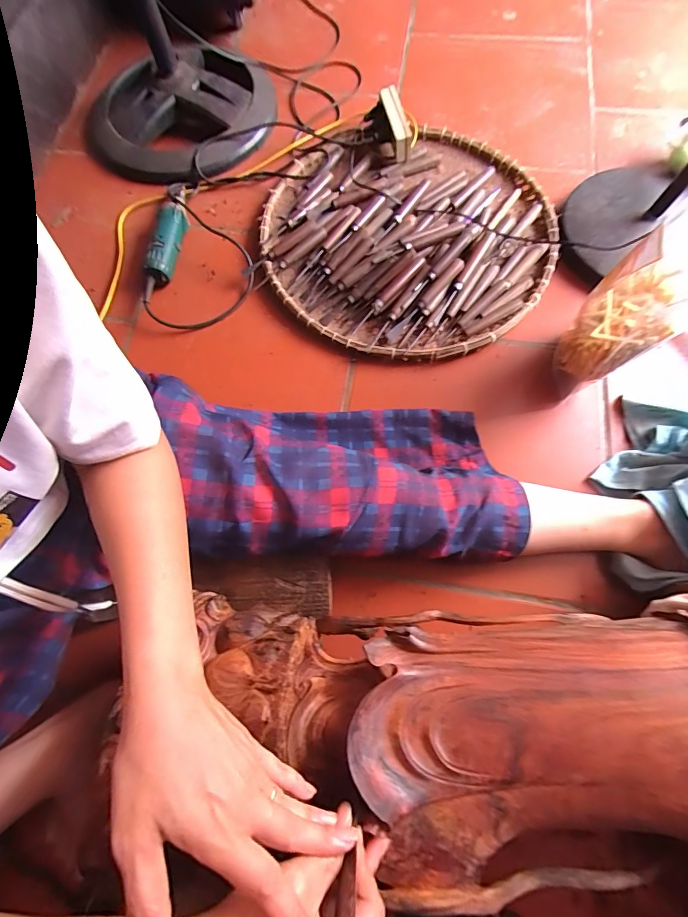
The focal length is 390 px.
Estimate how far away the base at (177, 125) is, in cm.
81.7
